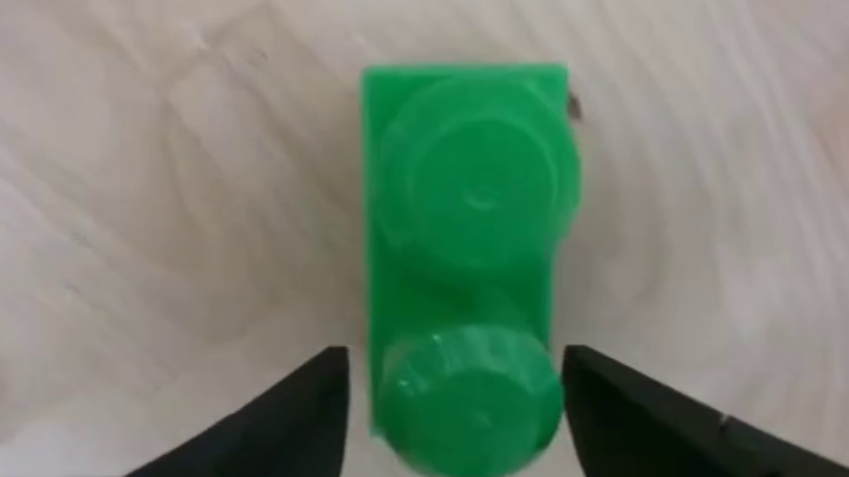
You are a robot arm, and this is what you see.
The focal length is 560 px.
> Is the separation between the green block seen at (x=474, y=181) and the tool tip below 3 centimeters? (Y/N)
N
